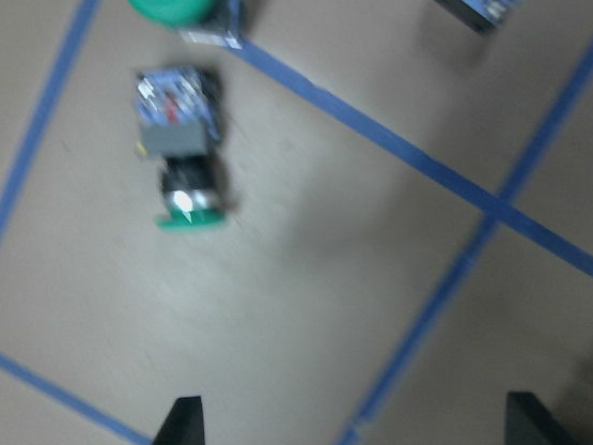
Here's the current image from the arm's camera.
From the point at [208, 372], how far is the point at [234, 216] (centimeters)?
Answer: about 10 centimetres
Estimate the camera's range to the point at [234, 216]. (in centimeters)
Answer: about 28 centimetres
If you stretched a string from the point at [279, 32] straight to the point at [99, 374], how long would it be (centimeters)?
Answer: about 23 centimetres
